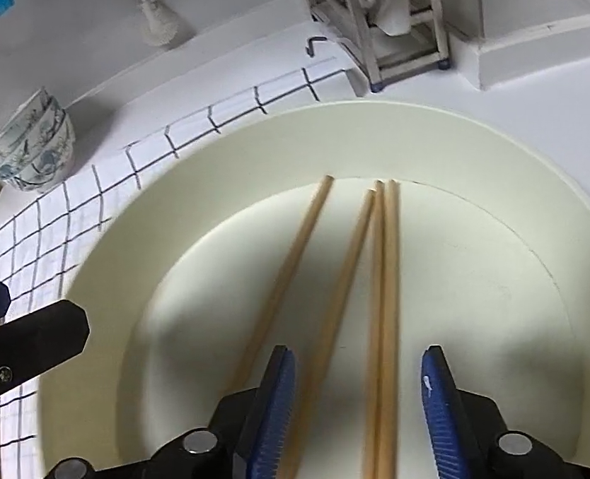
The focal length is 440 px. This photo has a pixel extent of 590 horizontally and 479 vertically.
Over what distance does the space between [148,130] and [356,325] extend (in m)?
0.370

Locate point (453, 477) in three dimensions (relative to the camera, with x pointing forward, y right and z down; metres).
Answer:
(0.072, 0.030, 0.047)

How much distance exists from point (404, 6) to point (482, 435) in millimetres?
297

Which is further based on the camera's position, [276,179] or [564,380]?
[276,179]

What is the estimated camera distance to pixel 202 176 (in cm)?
27.5

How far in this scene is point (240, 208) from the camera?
11.67 inches

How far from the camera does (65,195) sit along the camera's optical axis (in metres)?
0.429

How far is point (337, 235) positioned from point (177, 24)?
0.396 metres

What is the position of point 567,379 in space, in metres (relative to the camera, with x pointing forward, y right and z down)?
(0.165, 0.124, 0.064)

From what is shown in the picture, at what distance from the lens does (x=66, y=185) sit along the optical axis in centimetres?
43.0

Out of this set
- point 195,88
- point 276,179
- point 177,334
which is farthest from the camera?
point 195,88

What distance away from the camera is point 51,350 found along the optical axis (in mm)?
117

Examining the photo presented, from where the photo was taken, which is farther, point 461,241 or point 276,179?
point 276,179

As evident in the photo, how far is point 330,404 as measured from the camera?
0.200 metres

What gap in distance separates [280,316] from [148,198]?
111 mm

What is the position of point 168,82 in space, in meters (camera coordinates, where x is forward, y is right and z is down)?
(0.540, -0.174, -0.209)

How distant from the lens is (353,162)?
0.889 ft

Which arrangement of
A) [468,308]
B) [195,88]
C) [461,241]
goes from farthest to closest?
[195,88] > [461,241] > [468,308]

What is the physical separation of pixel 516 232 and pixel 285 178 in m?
0.150

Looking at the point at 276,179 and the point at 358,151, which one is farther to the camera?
the point at 276,179

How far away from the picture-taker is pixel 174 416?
0.225m

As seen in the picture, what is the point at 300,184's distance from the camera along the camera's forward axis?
0.290 metres

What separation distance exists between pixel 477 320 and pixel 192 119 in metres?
0.314
